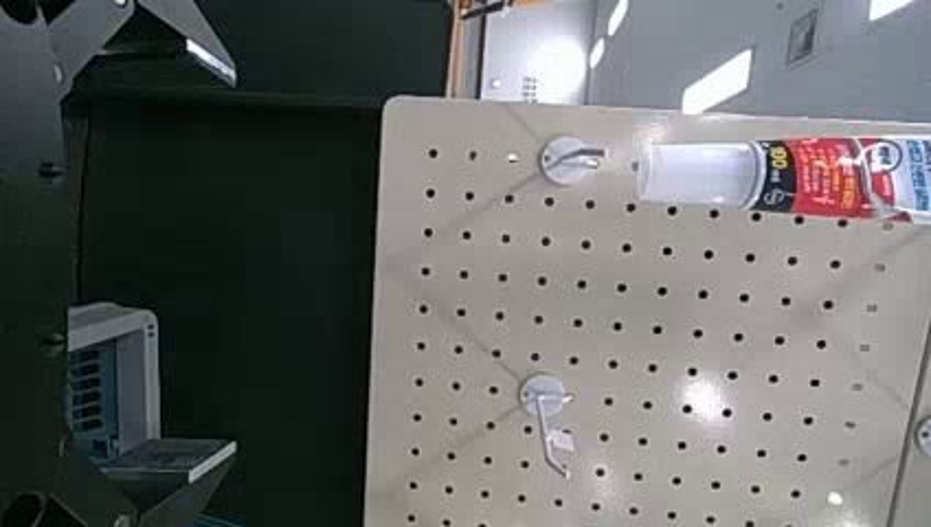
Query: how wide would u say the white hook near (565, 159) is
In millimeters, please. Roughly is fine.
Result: About 37 mm.
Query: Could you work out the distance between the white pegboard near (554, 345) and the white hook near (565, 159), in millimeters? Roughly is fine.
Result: About 136 mm.
